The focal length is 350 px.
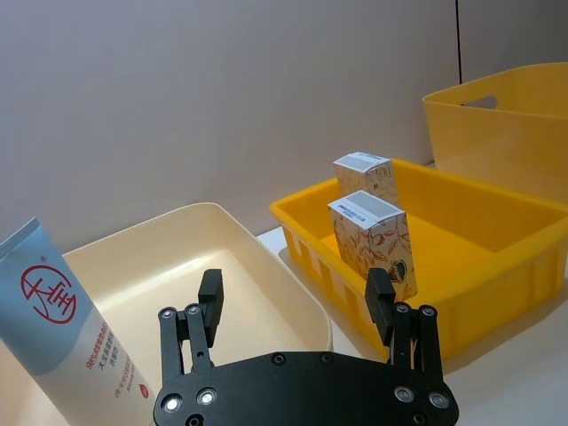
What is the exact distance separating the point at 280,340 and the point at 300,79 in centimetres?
33.5

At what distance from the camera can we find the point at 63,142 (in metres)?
0.39

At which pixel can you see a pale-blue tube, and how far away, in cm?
(67, 329), 19.8 cm

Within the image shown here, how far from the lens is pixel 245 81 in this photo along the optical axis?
44.4cm

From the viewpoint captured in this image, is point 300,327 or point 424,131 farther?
point 424,131

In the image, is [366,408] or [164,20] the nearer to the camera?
[366,408]

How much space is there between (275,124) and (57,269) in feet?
1.09

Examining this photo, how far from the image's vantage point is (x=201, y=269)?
45.7cm

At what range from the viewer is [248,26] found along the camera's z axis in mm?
424

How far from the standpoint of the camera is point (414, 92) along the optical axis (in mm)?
543

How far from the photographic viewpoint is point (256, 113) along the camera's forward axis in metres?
0.46

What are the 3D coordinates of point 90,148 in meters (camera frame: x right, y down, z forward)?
(-0.225, -0.077, 0.405)

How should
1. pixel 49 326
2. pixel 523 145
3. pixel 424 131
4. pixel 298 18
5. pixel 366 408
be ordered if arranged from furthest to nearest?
pixel 424 131, pixel 298 18, pixel 523 145, pixel 49 326, pixel 366 408

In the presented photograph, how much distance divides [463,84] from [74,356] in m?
0.58

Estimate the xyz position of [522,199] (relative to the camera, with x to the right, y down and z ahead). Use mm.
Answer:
(199, -13, 287)

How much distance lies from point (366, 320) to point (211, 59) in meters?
0.35

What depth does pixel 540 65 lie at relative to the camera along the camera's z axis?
1.687 ft

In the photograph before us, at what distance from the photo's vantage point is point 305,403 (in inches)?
4.31
